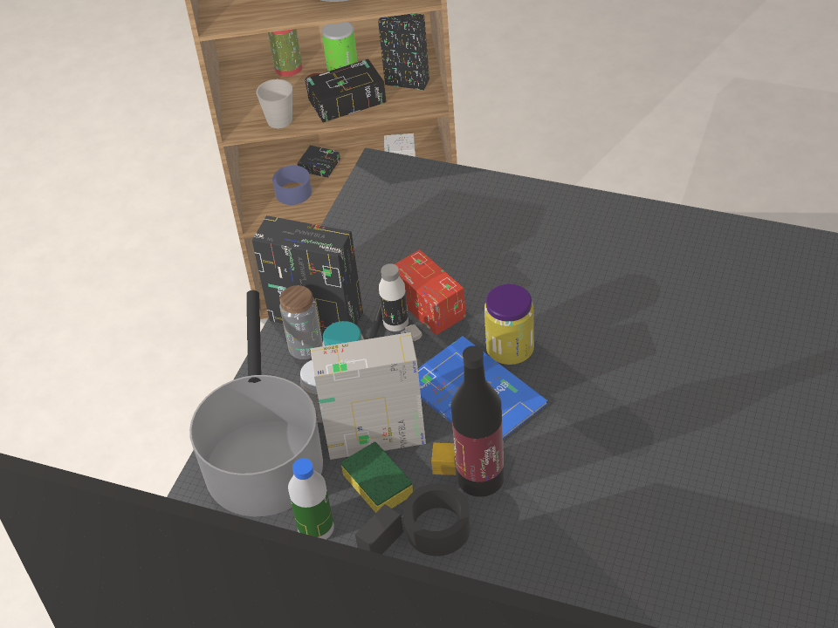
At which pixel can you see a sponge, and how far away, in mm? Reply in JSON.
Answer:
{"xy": [376, 477], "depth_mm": 2190}

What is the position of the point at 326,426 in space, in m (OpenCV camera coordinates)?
(-0.146, 0.178, 2.199)

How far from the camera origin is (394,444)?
225.9 cm

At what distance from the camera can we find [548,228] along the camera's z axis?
259.7cm

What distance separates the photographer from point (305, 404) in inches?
88.07

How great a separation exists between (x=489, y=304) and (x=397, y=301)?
17.7cm

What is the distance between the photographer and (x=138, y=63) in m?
4.327

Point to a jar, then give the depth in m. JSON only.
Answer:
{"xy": [300, 321], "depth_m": 2.337}

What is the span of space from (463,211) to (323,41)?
30.42 inches

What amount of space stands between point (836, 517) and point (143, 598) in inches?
41.19

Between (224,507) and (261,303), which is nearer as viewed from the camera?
(224,507)

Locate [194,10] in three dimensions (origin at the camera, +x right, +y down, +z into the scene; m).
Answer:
(-0.468, -0.631, 2.885)

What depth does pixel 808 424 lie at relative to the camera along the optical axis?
224.5 centimetres

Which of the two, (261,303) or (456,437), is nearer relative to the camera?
(456,437)

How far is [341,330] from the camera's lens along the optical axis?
2.296 meters

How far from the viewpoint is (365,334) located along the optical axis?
2446 mm

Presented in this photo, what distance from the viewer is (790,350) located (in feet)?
7.723

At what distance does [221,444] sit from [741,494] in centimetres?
84.3

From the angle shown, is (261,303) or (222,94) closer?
(222,94)
